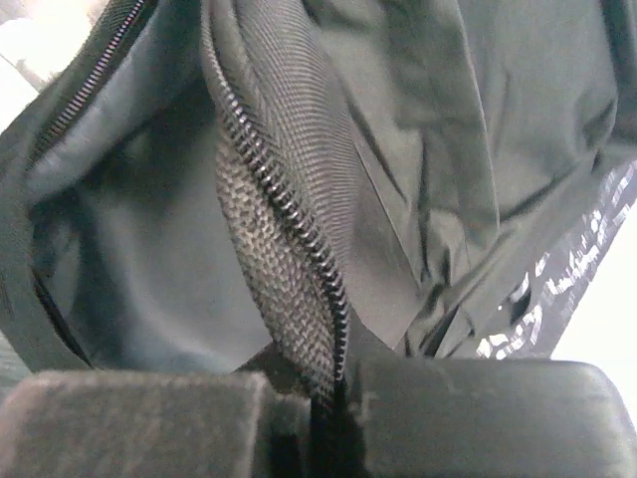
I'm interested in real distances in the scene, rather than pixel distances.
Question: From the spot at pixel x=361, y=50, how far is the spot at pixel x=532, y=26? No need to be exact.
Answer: ~4 inches.

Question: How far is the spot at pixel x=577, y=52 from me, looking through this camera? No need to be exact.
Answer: ~11 inches.

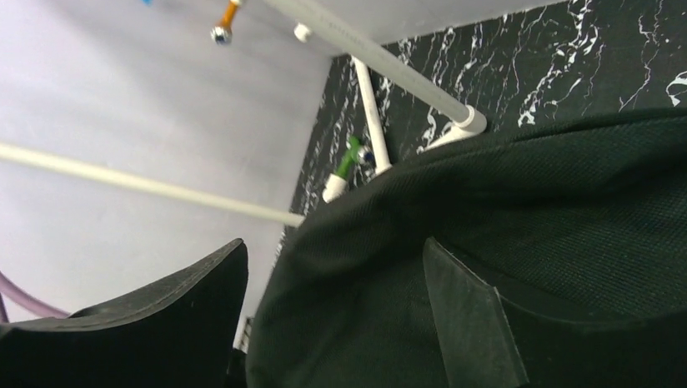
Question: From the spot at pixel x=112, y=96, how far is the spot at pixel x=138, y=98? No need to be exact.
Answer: ~2 inches.

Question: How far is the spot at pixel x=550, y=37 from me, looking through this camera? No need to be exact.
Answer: ~20 inches.

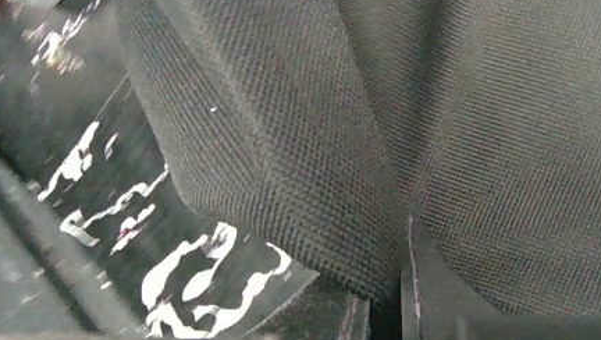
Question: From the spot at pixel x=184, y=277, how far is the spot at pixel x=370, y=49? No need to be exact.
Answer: ~5 inches.

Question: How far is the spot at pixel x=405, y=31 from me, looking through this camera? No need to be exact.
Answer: ~7 inches.

